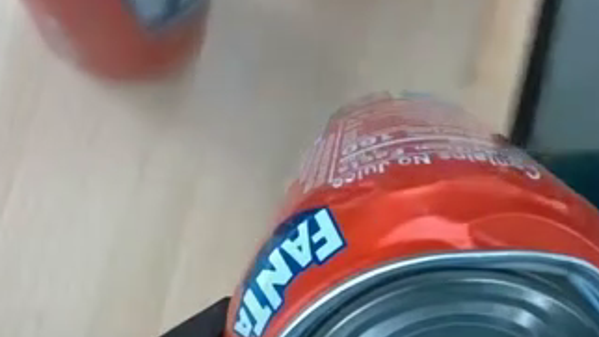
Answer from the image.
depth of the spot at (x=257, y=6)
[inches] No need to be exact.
About 11 inches

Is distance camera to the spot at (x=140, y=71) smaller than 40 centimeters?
Yes

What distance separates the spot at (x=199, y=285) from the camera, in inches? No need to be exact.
About 10 inches

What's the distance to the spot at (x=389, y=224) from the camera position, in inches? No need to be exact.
About 3 inches

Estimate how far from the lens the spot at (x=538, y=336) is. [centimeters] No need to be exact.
About 7 centimeters

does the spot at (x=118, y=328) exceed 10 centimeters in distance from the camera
Yes

